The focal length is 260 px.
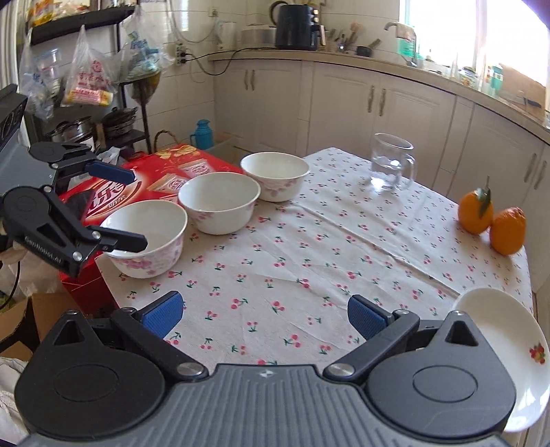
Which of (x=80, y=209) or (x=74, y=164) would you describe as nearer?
(x=74, y=164)

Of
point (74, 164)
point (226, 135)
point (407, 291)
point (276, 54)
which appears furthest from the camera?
point (226, 135)

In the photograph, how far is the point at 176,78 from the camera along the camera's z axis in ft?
4.724

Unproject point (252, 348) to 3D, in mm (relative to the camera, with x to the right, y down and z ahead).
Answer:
(-14, 105, 223)

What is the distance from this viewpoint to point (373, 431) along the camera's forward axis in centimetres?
3.6

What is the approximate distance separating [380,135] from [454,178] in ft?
2.619

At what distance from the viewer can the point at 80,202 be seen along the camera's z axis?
45.1cm

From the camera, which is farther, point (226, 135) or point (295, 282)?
point (226, 135)

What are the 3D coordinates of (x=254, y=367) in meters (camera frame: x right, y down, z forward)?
(-0.003, 0.032, 0.057)

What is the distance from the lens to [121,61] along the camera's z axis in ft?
2.775

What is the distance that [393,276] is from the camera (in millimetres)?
298

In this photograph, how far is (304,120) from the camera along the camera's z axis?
4.500 feet

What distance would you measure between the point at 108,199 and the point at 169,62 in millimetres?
911

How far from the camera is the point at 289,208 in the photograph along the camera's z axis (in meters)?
0.399

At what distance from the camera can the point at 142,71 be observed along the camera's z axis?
0.910m

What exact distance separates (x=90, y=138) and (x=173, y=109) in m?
0.768

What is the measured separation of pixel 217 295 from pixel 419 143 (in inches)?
45.87

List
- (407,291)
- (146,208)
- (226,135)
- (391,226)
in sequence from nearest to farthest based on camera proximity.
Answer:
(407,291) < (146,208) < (391,226) < (226,135)

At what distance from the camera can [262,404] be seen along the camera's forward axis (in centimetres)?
4.4

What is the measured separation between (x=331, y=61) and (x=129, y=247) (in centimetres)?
130.1

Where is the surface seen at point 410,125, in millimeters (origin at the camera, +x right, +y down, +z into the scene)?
(667, -516, 977)

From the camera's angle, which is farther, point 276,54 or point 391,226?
point 276,54

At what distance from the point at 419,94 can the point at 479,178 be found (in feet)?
1.517
